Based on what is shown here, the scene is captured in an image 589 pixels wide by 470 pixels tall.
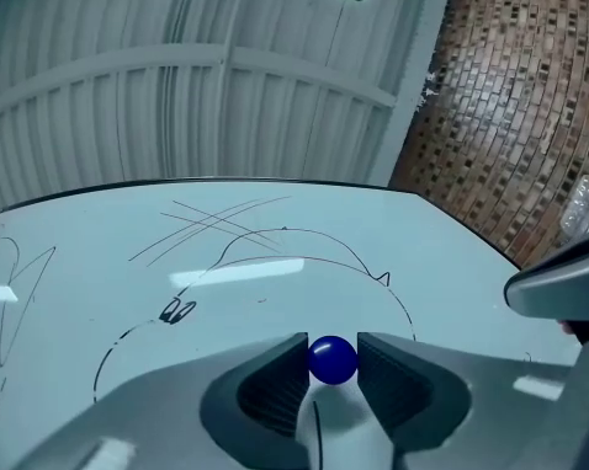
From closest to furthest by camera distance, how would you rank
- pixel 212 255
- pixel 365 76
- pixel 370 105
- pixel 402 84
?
1. pixel 212 255
2. pixel 402 84
3. pixel 365 76
4. pixel 370 105

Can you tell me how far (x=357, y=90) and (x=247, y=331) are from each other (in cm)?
172.5

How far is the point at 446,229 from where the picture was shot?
0.33 m

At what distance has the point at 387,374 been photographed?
0.06m

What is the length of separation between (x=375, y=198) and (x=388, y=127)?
1404 millimetres

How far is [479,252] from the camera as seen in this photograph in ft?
0.87

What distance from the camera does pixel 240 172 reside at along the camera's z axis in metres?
1.50

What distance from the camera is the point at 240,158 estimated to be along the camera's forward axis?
1.44 metres

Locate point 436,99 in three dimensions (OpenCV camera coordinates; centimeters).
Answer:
(92.7, -96.3, 88.0)

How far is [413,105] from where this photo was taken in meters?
1.07

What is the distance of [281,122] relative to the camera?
4.421 feet

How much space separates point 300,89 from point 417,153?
39.52 inches

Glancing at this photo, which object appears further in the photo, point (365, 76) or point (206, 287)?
point (365, 76)

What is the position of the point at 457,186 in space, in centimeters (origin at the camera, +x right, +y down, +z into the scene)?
(98.2, -31.5, 85.7)

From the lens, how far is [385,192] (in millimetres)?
454

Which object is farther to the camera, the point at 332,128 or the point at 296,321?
the point at 332,128

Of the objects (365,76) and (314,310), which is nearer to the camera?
(314,310)

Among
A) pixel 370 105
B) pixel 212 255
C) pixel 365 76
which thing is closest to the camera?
pixel 212 255

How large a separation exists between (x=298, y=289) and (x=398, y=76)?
1931mm

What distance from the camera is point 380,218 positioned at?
1.026ft

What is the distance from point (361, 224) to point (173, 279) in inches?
10.03

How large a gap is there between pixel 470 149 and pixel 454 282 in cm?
113.8

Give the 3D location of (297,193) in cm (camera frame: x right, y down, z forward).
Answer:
(0.5, -7.8, 34.6)
